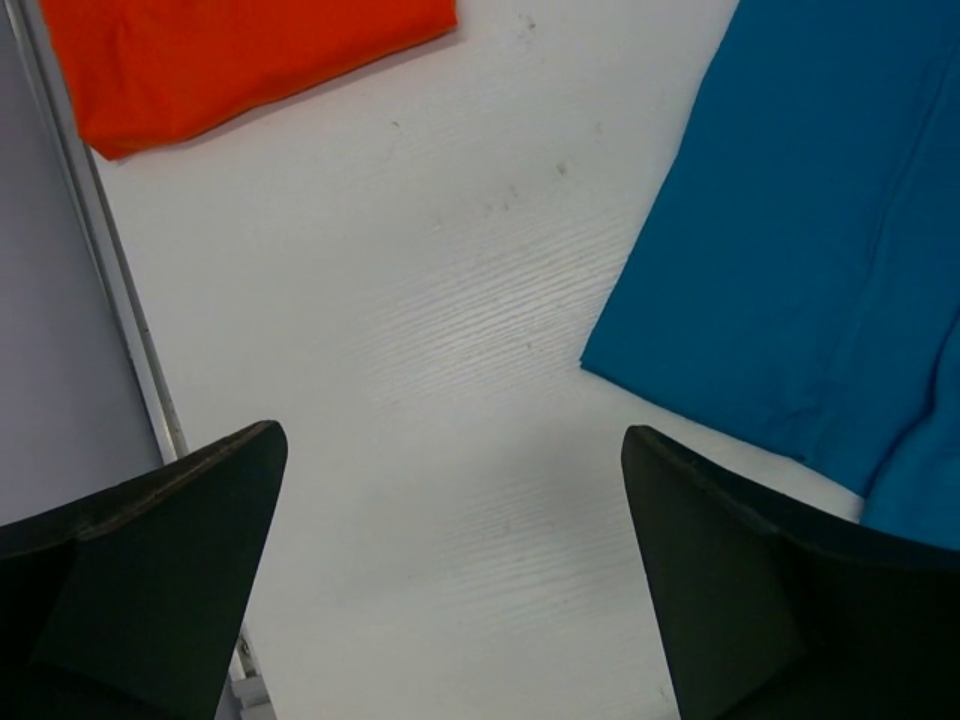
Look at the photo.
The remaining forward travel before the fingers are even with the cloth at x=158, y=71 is 11 inches.
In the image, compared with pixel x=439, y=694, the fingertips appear higher.
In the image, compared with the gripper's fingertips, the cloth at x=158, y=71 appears higher.
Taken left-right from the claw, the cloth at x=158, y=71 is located 7 inches to the left.
